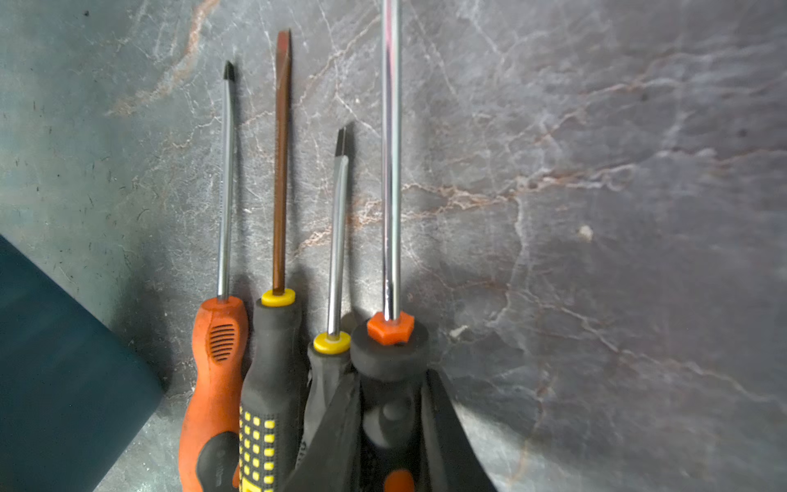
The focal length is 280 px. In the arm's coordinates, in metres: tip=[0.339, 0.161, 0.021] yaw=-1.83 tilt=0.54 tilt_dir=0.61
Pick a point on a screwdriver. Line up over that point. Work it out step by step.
Screwdriver: at (209, 433)
Spot straight below the gripper: (389, 395)
Offset right in the picture ≈ -0.086 m
Offset up in the picture ≈ -0.037 m
Picture right, in the arm's axes = (cos(yaw), sin(yaw)) = (cos(-1.83), sin(-1.83)) = (-0.256, -0.967)
Picture up, in the arm's axes = (-sin(yaw), cos(yaw)) = (0.967, -0.256)
Move = offset right × picture right + offset up × picture up = -0.086 × (-0.256, -0.967) + (-0.037) × (0.967, -0.256) = (-0.014, 0.093) m
Goal = tip + move = (0.339, 0.161) + (-0.014, 0.093) = (0.325, 0.254) m
Distance to move = √((-0.014)² + 0.093²) = 0.094 m
Lined up before the move (within 0.02 m)? 0.094 ≥ 0.02, so no
